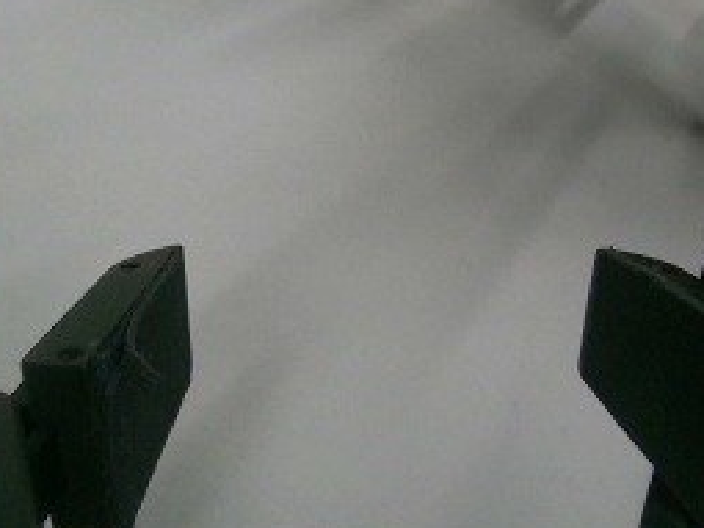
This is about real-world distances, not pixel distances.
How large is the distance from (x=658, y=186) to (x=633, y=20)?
0.155 m

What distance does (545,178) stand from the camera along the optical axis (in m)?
0.269

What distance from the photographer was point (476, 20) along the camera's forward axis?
316mm

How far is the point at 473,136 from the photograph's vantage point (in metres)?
0.263

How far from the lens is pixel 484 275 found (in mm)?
221

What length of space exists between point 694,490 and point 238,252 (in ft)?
0.436

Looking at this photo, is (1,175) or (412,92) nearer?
(1,175)

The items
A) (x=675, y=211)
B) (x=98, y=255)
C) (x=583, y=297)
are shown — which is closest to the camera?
(x=98, y=255)

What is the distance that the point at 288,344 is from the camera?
17.2 cm

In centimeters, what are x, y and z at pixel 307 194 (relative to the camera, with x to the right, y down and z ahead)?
(-1.5, -2.3, 20.6)

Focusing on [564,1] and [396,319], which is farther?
[564,1]

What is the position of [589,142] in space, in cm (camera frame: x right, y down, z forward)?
(11.6, -5.9, 30.0)

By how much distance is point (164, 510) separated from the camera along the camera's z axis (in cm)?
13.5

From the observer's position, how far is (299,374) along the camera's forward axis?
0.553ft

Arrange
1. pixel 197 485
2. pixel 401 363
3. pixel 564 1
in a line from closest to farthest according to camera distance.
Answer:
pixel 197 485, pixel 401 363, pixel 564 1

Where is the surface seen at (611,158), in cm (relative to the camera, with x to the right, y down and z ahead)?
(12.7, -5.1, 30.1)

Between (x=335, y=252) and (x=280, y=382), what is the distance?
0.167ft

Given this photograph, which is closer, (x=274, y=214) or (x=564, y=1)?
(x=274, y=214)

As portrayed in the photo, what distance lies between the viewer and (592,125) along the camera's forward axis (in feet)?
1.017

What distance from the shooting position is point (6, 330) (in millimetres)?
141

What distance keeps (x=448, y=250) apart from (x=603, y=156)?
127mm

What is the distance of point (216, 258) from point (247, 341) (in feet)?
0.091

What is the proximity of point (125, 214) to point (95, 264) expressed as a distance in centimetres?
1.9
